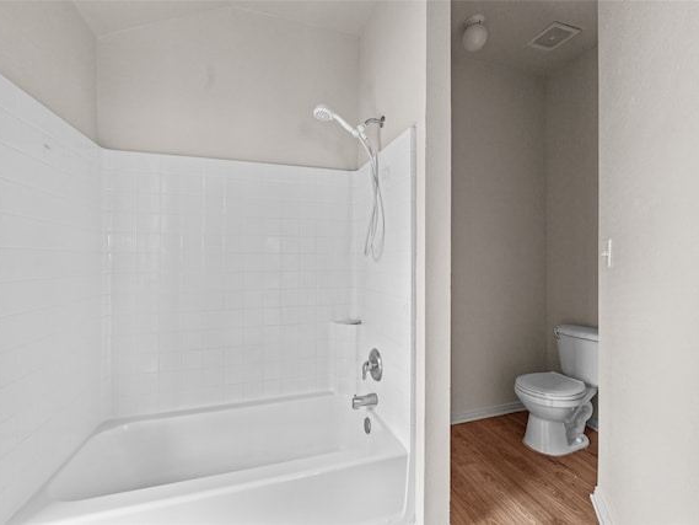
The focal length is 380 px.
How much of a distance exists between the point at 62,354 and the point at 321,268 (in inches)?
47.9

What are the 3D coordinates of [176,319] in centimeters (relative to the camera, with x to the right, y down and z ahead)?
(-88, 29, 194)

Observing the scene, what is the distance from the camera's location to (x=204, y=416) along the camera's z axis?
189 centimetres

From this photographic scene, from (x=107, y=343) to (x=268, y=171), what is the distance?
1163 millimetres

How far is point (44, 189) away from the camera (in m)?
1.40

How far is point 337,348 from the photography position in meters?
2.16

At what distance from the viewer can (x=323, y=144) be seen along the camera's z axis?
2.18 meters

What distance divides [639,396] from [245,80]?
7.39ft

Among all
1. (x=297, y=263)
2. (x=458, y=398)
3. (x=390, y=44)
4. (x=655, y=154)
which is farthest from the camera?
(x=458, y=398)

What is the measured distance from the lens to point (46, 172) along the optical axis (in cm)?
140

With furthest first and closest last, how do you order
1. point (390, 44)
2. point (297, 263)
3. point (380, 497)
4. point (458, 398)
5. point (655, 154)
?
point (458, 398), point (297, 263), point (390, 44), point (380, 497), point (655, 154)

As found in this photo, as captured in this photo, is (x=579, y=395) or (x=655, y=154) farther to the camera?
(x=579, y=395)

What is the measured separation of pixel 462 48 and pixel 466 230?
4.11 ft

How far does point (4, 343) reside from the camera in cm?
118

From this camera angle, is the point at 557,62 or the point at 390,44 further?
the point at 557,62

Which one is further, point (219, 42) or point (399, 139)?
point (219, 42)

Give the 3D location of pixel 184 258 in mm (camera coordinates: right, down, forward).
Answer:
(-838, -19, 1947)

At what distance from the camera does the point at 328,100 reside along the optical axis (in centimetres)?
218

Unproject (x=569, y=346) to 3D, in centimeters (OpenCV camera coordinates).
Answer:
(148, 56, 253)

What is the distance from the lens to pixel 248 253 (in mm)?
2043

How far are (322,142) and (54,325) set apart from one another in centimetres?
152

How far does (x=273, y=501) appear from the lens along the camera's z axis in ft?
4.24

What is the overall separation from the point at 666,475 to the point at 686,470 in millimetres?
135
